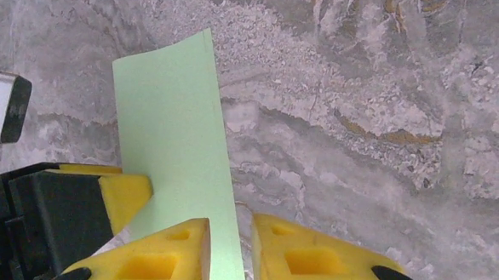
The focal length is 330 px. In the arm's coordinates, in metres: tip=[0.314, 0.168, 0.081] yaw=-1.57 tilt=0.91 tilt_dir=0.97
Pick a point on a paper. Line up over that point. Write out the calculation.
Paper: at (167, 88)
Spot straight below the gripper: (346, 192)
Error right in the picture ≈ -0.123 m
Error up in the picture ≈ 0.051 m
Picture right, in the arm's axes = (cos(yaw), sin(yaw)) = (cos(-1.57), sin(-1.57)) = (0.001, -1.000)
Picture up, in the arm's axes = (-sin(yaw), cos(yaw)) = (1.000, 0.001)
Move = error right × picture right + error up × picture up = -0.123 × (0.001, -1.000) + 0.051 × (1.000, 0.001) = (0.051, 0.123) m
Goal = tip + move = (0.314, 0.168) + (0.051, 0.123) = (0.365, 0.291) m
Distance to move = √(0.051² + 0.123²) = 0.133 m
Lined up before moving (within 0.02 m)? 0.133 ≥ 0.02, so no
